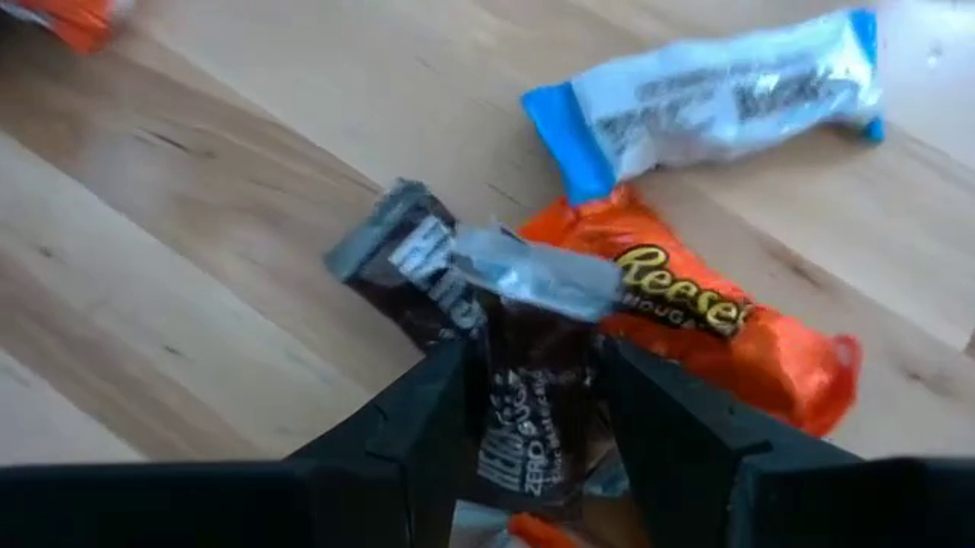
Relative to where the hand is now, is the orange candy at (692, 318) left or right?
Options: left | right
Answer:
right
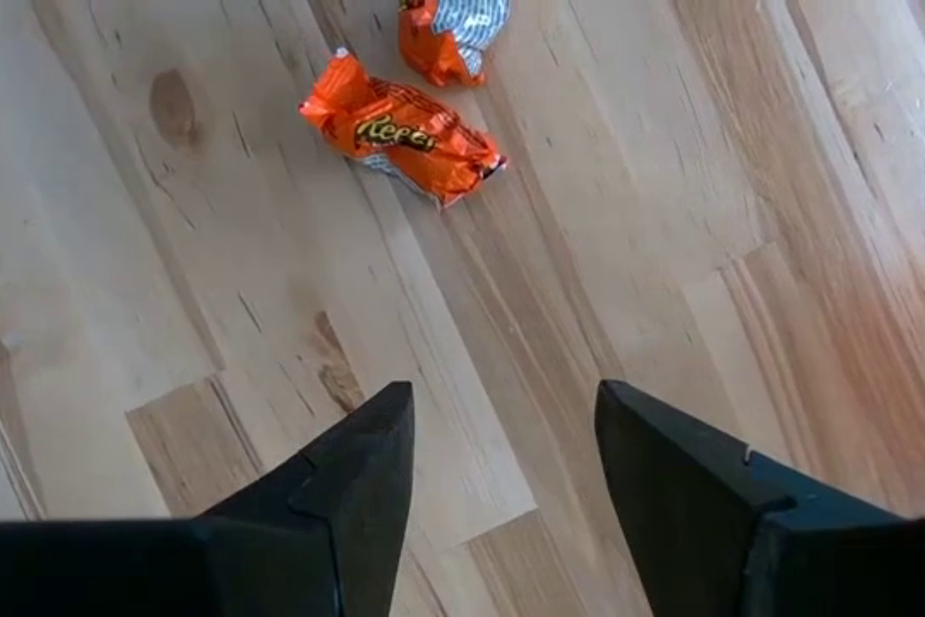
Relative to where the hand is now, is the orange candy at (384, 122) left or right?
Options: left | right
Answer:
left
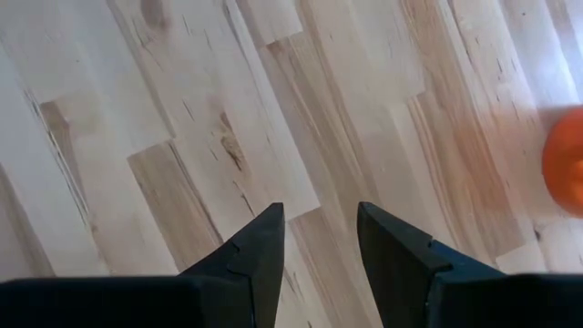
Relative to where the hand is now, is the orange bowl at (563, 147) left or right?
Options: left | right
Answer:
right
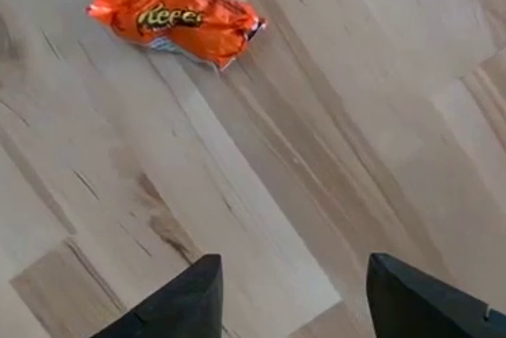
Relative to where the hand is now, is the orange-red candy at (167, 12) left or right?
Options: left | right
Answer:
left
